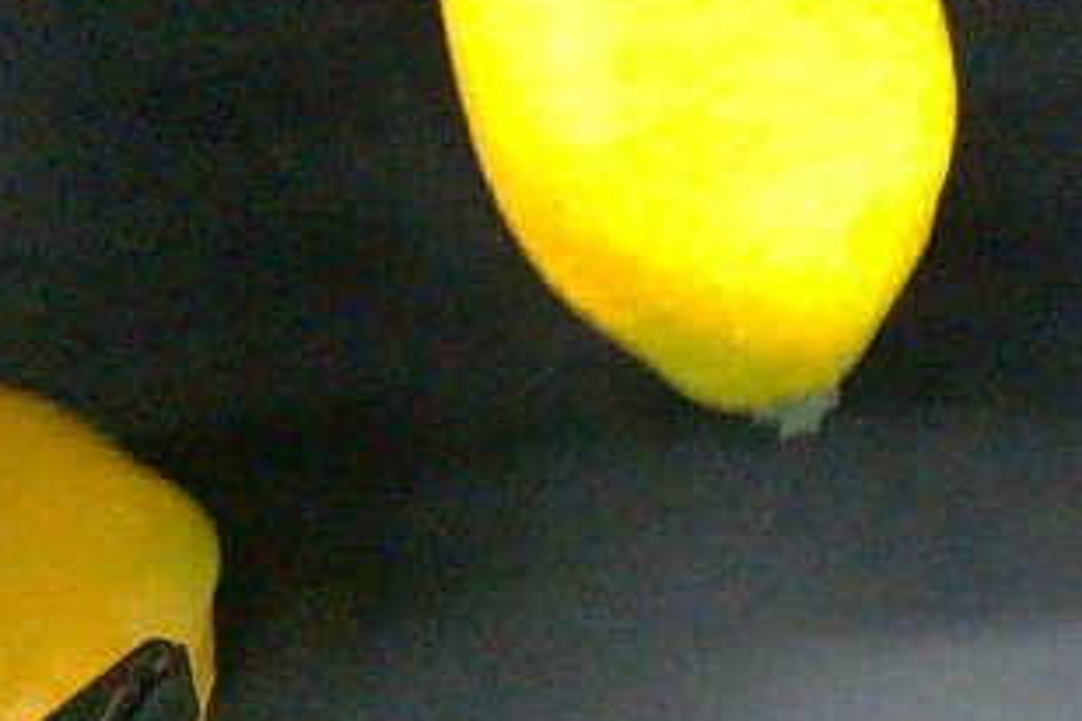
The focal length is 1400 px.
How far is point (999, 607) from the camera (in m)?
0.18
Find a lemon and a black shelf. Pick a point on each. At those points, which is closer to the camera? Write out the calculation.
Lemon: pixel (698, 40), depth ≈ 13.2 cm
Black shelf: pixel (569, 680), depth ≈ 18.3 cm
Depths: 13.2 < 18.3
Closer to the camera: lemon
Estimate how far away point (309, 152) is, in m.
0.19
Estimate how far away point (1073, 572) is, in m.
0.18
